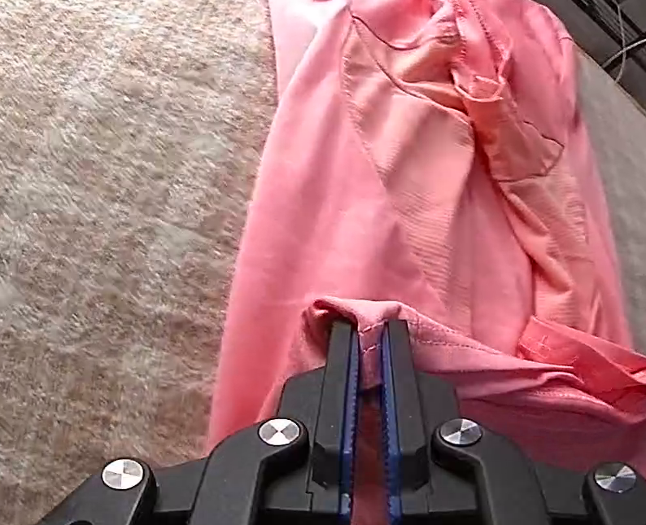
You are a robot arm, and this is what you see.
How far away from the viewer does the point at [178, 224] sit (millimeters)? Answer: Close to 153 mm.
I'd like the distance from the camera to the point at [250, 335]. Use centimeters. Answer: I'd say 14.1 cm.
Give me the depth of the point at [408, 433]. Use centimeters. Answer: 8.5 cm, roughly.
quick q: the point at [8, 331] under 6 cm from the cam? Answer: no
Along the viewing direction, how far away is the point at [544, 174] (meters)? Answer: Somewhere near 0.246 m.
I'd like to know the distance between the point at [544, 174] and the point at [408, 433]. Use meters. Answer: They're about 0.207 m apart.
